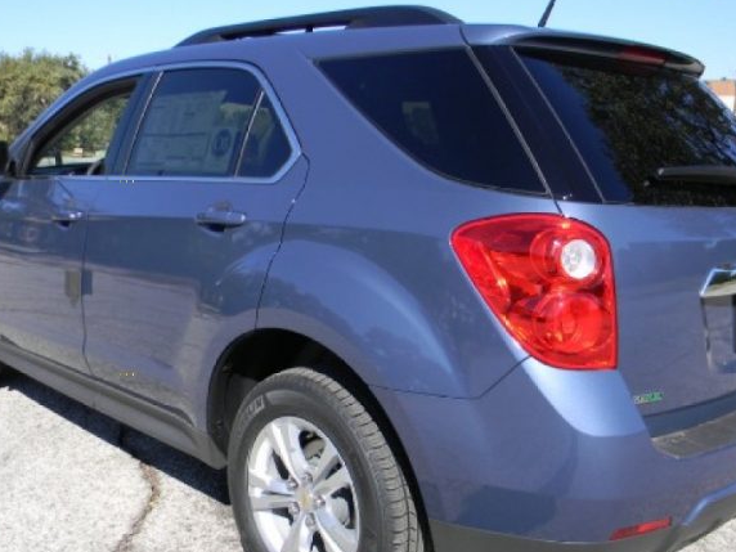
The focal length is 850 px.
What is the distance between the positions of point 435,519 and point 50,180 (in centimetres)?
251

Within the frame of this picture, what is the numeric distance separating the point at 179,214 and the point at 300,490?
1.07 m

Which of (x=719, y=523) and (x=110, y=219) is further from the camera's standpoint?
(x=110, y=219)

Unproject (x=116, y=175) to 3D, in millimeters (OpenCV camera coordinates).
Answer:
(-1034, -411, 3520)

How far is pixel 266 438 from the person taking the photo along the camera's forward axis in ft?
9.00

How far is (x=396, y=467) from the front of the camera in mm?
2367

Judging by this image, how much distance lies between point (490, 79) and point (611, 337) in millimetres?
797

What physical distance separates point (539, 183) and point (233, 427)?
1.34m

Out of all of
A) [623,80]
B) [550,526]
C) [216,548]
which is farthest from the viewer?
[216,548]

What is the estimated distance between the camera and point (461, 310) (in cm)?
216

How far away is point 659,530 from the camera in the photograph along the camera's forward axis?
219 centimetres

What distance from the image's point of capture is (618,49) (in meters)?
2.69

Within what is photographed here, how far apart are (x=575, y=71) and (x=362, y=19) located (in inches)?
31.4

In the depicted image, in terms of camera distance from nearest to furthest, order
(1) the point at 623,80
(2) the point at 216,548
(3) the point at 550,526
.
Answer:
(3) the point at 550,526
(1) the point at 623,80
(2) the point at 216,548

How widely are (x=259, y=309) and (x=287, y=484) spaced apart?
583 mm

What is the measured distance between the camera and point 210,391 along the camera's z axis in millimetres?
2934

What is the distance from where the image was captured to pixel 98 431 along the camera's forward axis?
14.2 feet

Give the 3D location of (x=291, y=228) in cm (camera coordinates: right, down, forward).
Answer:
(-23, -15, 262)

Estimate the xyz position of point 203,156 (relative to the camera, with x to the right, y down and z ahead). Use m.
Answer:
(-0.60, -0.44, 3.14)

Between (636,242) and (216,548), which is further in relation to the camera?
(216,548)

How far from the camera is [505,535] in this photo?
2.18m

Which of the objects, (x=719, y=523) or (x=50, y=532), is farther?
(x=50, y=532)

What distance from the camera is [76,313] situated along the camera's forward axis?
360 cm
